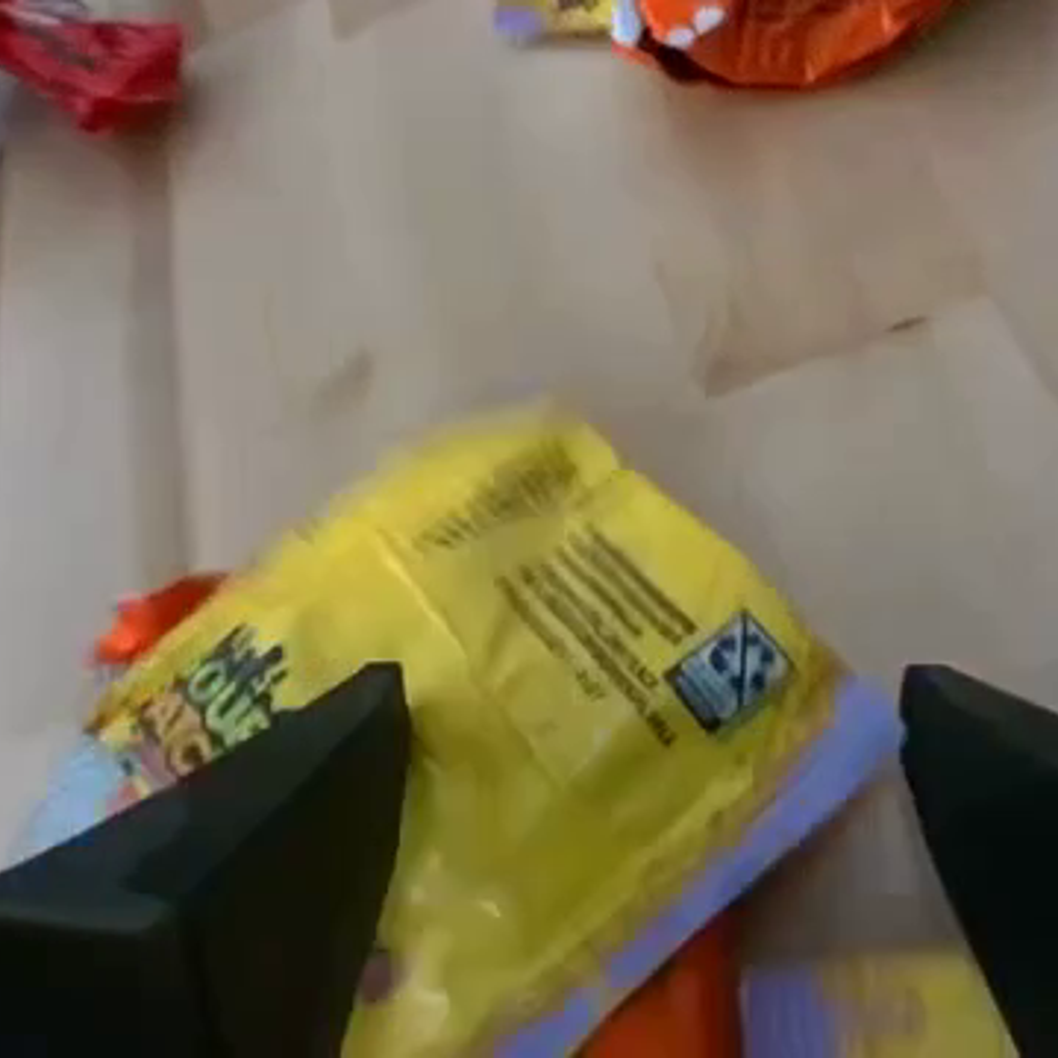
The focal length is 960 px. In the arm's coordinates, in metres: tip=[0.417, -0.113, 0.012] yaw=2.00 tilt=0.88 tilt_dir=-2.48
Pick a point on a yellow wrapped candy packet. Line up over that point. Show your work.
Yellow wrapped candy packet: at (521, 677)
Spot straight below the gripper: (660, 704)
Gap right in the picture ≈ -0.014 m
Gap up in the picture ≈ 0.001 m
Picture right, in the arm's axes = (cos(yaw), sin(yaw)) = (cos(2.00), sin(2.00)) = (-0.416, 0.909)
Picture up, in the arm's axes = (-sin(yaw), cos(yaw)) = (-0.909, -0.416)
Move = gap right × picture right + gap up × picture up = -0.014 × (-0.416, 0.909) + 0.001 × (-0.909, -0.416) = (0.005, -0.013) m
Target = tip + move = (0.417, -0.113) + (0.005, -0.013) = (0.422, -0.126) m
Length of the move = √(0.005² + (-0.013)²) = 0.014 m
Lined up to begin with (within 0.02 m)? 0.014 < 0.02, so yes
